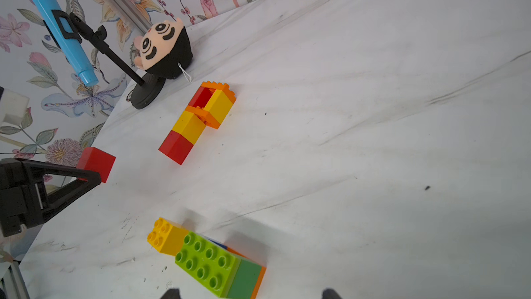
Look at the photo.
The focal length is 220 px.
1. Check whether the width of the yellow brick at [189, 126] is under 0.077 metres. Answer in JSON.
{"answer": true}
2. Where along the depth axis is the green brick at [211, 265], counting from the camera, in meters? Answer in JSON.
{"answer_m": 0.192}
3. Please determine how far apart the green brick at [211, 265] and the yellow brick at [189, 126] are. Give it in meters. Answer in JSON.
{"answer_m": 0.234}
